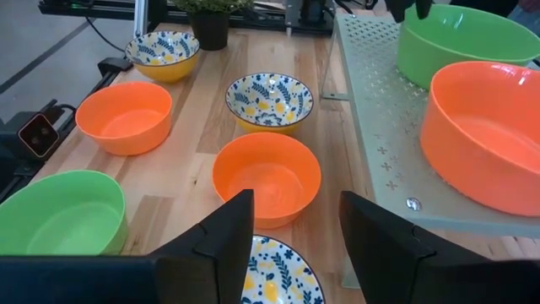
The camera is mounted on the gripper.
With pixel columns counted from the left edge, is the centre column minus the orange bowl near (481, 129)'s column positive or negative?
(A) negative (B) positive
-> (A) negative
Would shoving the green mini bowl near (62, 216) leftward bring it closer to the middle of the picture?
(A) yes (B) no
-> (B) no
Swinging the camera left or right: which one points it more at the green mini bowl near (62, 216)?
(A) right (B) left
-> (B) left
